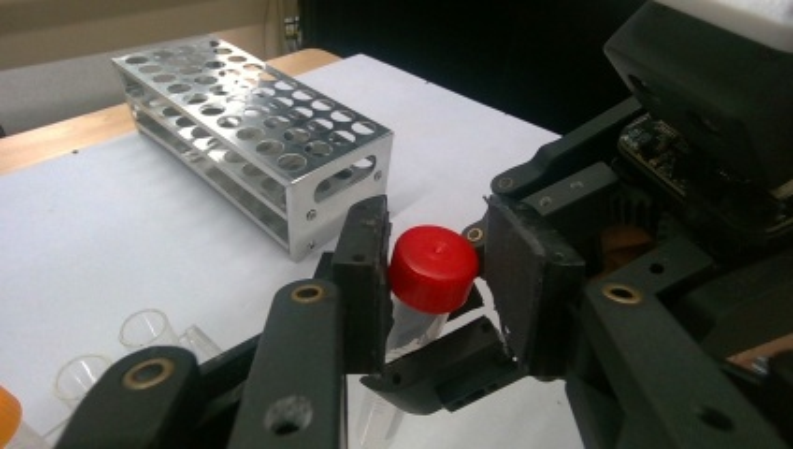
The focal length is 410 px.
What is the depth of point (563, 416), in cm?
23.2
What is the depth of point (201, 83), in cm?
34.7
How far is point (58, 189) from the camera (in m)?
0.331
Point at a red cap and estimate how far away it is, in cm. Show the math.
Position in the image: (432, 270)
Opposite edges: (393, 254), (470, 283)
Size in the image = √((470 − 393)² + (283 − 254)²) = 82 px
Real size ≈ 2.0 cm
Depth = focal length × real size ÷ size in the image = 410 × 2.0 ÷ 82 = 10.0 cm
